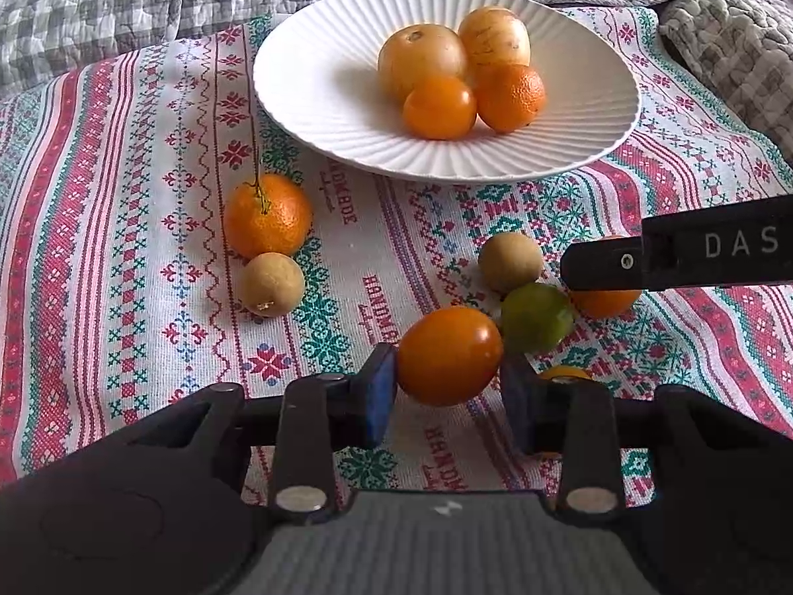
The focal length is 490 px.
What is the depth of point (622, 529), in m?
0.052
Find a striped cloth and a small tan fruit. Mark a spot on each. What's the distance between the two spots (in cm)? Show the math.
Striped cloth: at (99, 253), depth ~ 18.7 cm
Small tan fruit: at (271, 284), depth ~ 17.6 cm
Gap across the image ~ 9.6 cm
Depth gap = 18.7 - 17.6 = 1.1 cm
Total distance = sqrt(gap across the image**2 + depth gap**2) = sqrt(9.6**2 + 1.1**2) = 9.7 cm
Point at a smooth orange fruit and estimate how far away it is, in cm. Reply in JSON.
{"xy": [448, 356], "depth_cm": 14.6}
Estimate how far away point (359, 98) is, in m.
0.265
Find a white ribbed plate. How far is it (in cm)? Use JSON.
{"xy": [317, 88], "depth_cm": 25.1}
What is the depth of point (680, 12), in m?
0.366
